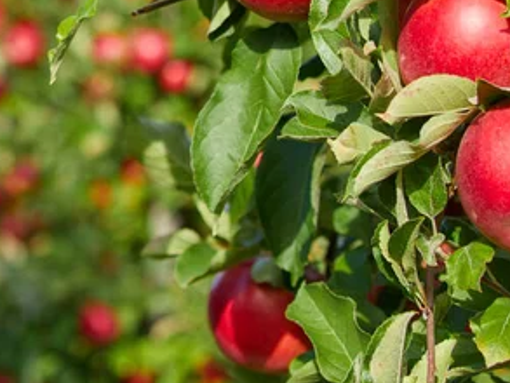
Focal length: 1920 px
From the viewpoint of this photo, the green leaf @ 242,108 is 84.0 centimetres away.
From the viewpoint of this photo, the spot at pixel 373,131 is 76.3 centimetres away.
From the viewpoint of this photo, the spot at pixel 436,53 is 74.4 centimetres away.
